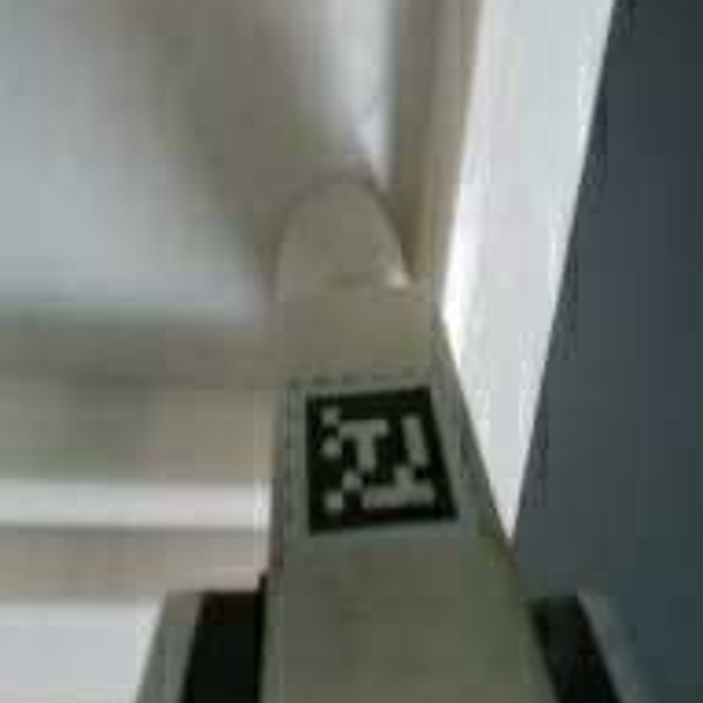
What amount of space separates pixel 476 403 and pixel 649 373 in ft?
0.24

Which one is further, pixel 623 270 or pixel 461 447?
pixel 623 270

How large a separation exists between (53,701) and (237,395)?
0.06m

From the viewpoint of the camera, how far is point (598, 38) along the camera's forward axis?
116 millimetres

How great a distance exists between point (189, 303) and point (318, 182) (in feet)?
0.12

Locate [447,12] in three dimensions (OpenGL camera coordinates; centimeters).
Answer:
(2.2, 4.3, -13.2)

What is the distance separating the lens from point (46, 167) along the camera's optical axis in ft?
0.44

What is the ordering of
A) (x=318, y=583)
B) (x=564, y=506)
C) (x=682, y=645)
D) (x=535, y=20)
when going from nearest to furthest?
(x=318, y=583) < (x=535, y=20) < (x=564, y=506) < (x=682, y=645)

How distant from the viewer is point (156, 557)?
0.14 m

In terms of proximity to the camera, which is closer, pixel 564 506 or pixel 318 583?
pixel 318 583

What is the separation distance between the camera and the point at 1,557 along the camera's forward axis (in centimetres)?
13.6

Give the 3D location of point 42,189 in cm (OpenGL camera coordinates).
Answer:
(-7.2, 2.1, -13.5)

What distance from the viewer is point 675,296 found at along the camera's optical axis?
172 mm

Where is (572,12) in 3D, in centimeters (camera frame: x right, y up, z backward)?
(4.4, 3.8, -11.4)

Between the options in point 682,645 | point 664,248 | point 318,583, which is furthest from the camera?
point 682,645

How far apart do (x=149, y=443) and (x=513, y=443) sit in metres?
0.09

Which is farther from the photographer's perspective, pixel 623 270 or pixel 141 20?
pixel 623 270

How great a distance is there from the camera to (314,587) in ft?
0.22

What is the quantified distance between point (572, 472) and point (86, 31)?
153 mm

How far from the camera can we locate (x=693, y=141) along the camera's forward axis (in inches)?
6.25

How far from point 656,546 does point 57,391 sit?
0.19 m

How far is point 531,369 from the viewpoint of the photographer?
0.450 ft

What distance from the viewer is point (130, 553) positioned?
141 mm
